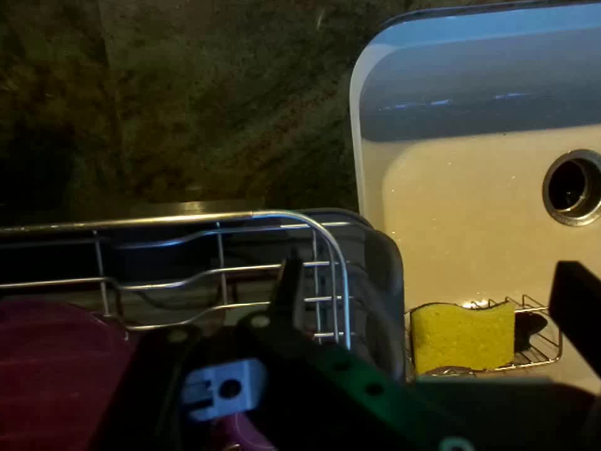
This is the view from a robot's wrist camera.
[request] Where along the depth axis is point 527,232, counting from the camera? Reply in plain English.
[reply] I'd say 59.7 centimetres.
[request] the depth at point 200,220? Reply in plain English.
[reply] It's 28.7 centimetres away.
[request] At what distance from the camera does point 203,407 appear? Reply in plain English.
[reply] I'd estimate 11.4 centimetres.
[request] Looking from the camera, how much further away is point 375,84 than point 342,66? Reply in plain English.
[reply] Point 375,84 sits 6.4 centimetres further back.
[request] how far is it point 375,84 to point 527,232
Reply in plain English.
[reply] Straight line: 30.8 centimetres.
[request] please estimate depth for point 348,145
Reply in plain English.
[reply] That's 40.5 centimetres.
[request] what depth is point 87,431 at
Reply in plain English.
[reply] It's about 37.5 centimetres away.
